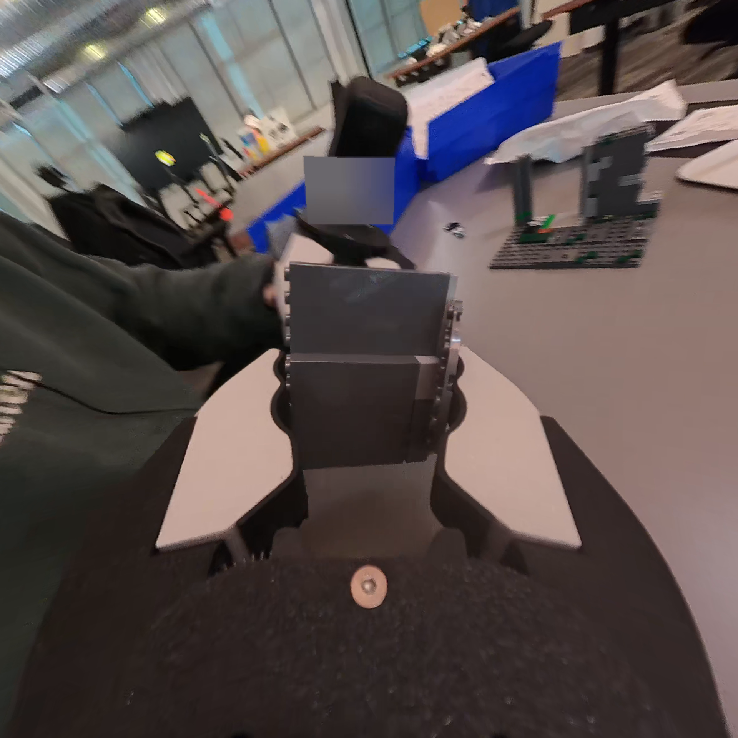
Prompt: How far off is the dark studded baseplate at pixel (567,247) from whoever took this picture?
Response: 12.1 in

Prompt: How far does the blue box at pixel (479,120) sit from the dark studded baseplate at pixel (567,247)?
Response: 16.0 in

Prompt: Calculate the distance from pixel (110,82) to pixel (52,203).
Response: 219.5 in

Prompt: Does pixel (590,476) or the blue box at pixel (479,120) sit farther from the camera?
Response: the blue box at pixel (479,120)

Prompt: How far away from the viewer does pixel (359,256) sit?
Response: 8.9 in

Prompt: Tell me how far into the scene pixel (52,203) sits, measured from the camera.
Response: 38.1 in

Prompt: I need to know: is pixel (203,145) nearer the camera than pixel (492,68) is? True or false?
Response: false

